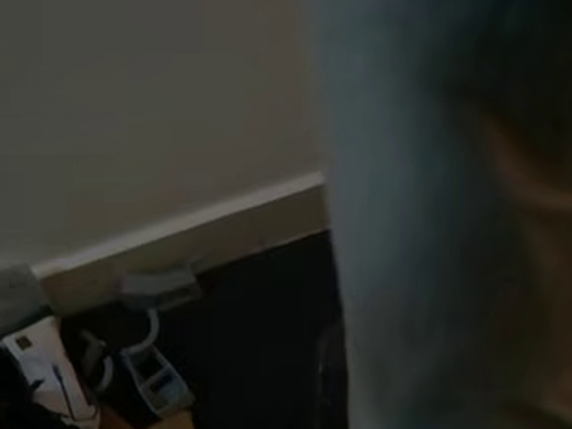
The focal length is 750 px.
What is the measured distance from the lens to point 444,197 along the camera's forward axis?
1.63 inches

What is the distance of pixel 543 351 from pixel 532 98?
0.62 inches

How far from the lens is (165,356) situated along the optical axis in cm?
71.9

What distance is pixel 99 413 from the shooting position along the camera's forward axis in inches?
27.27

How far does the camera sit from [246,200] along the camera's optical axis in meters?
0.711

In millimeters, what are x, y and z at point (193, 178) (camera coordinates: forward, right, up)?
(669, -79, 31)

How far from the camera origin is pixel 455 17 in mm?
38

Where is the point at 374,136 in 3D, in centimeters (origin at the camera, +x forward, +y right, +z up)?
(4.2, 0.5, 0.4)

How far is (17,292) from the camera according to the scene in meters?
0.708

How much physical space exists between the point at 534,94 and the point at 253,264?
727 mm

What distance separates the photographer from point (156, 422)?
69.0 centimetres

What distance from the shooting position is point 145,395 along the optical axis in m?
0.694

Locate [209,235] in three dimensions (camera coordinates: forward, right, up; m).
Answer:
(0.727, -0.070, -0.020)

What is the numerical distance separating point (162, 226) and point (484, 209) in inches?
26.77

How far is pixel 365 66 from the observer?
0.135ft

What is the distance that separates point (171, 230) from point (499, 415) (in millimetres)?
673

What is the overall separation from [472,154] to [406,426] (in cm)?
2.0
